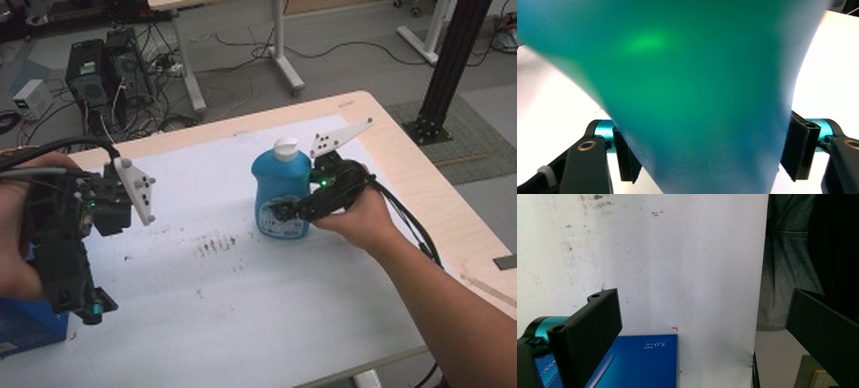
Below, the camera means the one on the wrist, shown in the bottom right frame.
Measured from the camera, the flat dark blue cardboard box near (638, 361) is 0.250 m away.
The point at (549, 213) sits 0.245 m from the camera.
The point at (667, 334) sits 0.313 m from the camera.
The extra depth of the point at (778, 329) over the point at (722, 351) is 0.074 m.
The estimated distance from the flat dark blue cardboard box near (638, 361) to the point at (778, 329) is 0.322 m.
